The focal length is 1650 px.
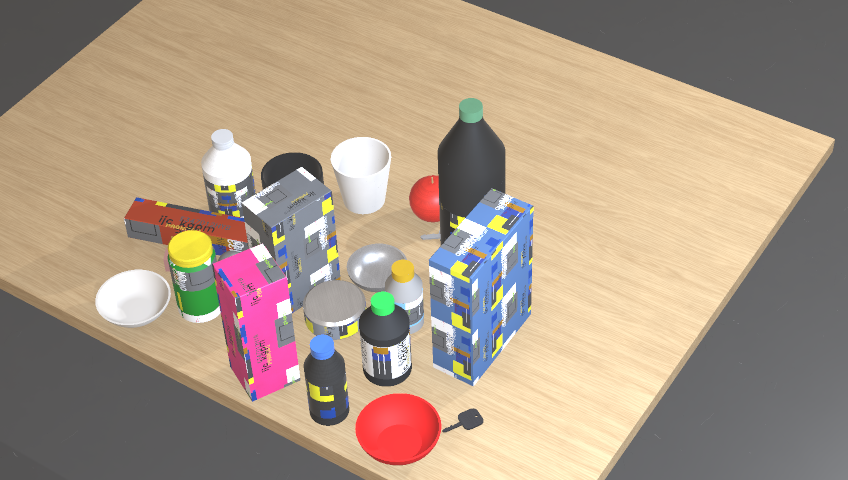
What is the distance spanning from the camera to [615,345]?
2199 mm

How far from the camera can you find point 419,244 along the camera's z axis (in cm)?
234.2

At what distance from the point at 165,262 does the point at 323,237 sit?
9.80 inches

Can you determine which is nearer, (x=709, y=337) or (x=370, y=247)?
(x=370, y=247)

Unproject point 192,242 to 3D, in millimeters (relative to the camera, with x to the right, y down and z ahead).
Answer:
(-307, 3, 2183)

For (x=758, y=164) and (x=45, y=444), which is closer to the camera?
(x=758, y=164)

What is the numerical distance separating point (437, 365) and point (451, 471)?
16.7 centimetres

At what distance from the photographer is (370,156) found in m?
2.39

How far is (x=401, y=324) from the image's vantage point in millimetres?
2103

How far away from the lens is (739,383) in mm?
3098

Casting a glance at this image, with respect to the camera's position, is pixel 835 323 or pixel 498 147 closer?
pixel 498 147

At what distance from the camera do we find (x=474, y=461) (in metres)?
2.07

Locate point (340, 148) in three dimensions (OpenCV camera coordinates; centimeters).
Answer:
(-12.0, -13.2, 237.0)

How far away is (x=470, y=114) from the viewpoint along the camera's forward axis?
2066 mm

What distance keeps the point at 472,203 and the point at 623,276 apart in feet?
0.91

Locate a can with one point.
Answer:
(334, 309)

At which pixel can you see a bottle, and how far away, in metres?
(385, 341), 2.097 metres

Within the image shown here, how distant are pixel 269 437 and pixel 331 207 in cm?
96.2

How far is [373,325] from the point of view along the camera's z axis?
6.878 ft
